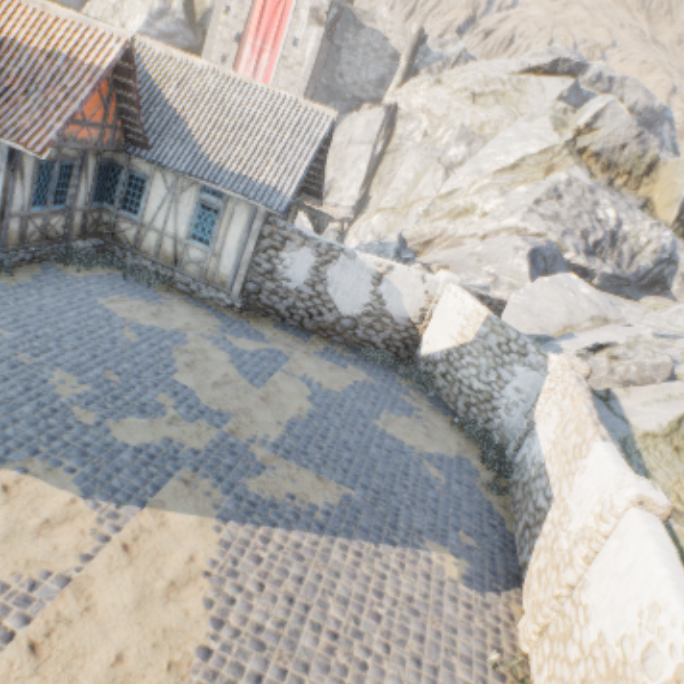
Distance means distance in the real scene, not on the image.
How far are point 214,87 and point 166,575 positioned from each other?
51.3 ft

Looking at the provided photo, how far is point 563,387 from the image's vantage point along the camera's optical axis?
14.3 m

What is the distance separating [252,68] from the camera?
4942 cm

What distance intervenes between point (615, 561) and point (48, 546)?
301 inches

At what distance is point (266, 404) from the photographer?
14166 mm

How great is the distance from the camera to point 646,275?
31.4m

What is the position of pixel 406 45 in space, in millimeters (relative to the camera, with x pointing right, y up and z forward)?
(4873, 23109, 49632)

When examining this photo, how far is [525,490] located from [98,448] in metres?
8.94

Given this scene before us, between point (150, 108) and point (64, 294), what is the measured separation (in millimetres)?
6854

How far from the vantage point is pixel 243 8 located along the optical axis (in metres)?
48.7

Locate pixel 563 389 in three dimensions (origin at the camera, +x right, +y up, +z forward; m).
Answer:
(5.01, -1.09, 14.24)

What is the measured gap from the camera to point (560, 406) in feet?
45.8

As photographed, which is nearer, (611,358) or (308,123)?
(611,358)

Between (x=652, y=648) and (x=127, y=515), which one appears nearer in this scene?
(x=652, y=648)

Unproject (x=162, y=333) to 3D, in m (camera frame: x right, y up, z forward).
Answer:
(-4.66, 0.21, 15.65)

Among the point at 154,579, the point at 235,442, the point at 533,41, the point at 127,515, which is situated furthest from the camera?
the point at 533,41

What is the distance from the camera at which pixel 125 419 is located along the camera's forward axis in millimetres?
11426

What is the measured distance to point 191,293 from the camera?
63.0 feet

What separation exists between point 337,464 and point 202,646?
228 inches

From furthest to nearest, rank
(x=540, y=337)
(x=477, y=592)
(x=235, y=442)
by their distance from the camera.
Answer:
1. (x=540, y=337)
2. (x=235, y=442)
3. (x=477, y=592)

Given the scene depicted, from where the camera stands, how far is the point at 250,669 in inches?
292

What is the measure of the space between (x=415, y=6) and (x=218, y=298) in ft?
250
